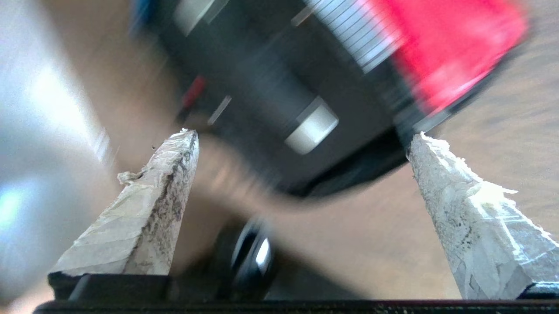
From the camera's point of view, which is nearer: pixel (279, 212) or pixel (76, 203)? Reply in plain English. Closer: pixel (279, 212)
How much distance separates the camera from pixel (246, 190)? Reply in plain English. Depth: 0.536 meters.
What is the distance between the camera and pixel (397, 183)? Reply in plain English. 0.428 meters, roughly.
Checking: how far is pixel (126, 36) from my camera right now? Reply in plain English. 0.497 meters.
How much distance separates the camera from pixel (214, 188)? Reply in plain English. 0.566 meters or so.
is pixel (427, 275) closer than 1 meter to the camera yes
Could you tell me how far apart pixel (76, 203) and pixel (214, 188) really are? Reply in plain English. I'd say 0.481 meters.
